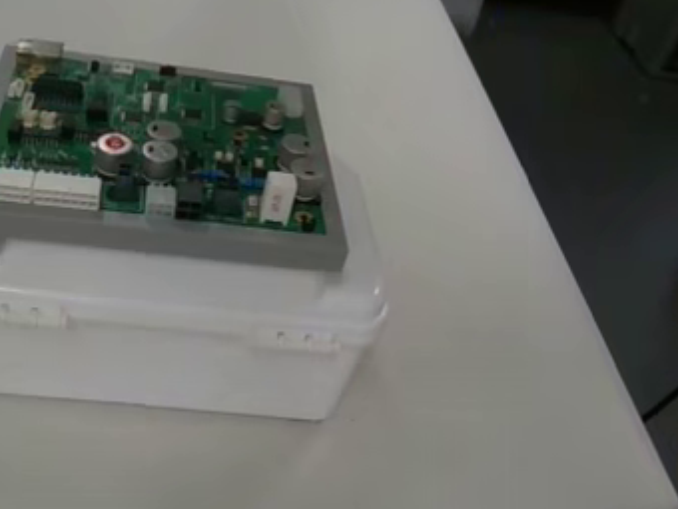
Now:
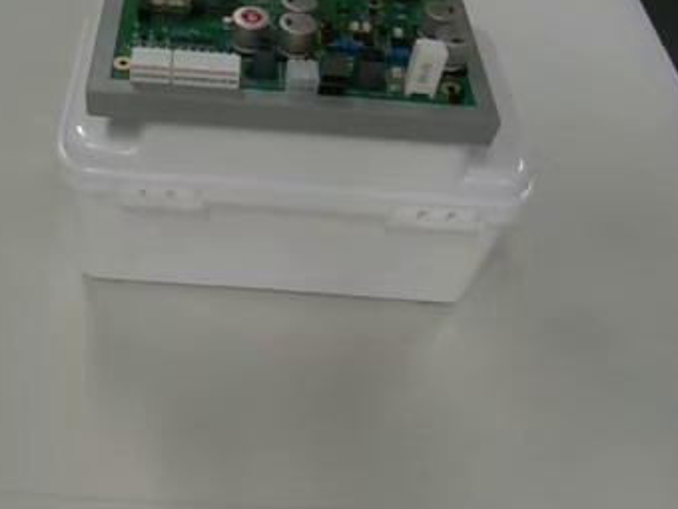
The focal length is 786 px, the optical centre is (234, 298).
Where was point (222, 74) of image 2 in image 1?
[82, 196]
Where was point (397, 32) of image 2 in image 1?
[258, 163]
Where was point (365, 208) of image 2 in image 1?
[226, 328]
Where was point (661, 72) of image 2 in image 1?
[525, 204]
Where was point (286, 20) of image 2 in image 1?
[148, 148]
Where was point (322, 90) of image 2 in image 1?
[178, 215]
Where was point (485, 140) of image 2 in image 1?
[337, 267]
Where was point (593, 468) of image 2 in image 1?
out of view
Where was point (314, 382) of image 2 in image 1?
[177, 499]
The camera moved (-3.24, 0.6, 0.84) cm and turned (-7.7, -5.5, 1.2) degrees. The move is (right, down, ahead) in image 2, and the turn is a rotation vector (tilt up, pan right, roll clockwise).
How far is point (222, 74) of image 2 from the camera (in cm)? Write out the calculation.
In image 1: (82, 196)
Lens distortion: small
Without the rotation = (82, 196) rotated by (7.7, 5.5, -1.2) degrees = (153, 91)
Shift in x = 153 - 222 = -69 px
Pixels from centre = 153 - 234 = -81 px
Depth = (focal length · move right - pixels from centre · move ahead) / shift = (786 · (-3.24) - (-81) · 0.84) / (-69) = (-2546.64 - (-68.04)) / (-69) = -2478.6 / (-69) = 35.9 cm
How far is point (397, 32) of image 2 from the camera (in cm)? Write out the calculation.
In image 1: (258, 163)
Lens distortion: small
Without the rotation = (258, 163) rotated by (7.7, 5.5, -1.2) degrees = (332, 48)
Shift in x = 332 - 397 = -65 px
Pixels from centre = 332 - 234 = 98 px
Depth = (focal length · move right - pixels from centre · move ahead) / shift = (786 · (-3.24) - 98 · 0.84) / (-65) = (-2546.64 - 82.32) / (-65) = -2628.96 / (-65) = 40.4 cm
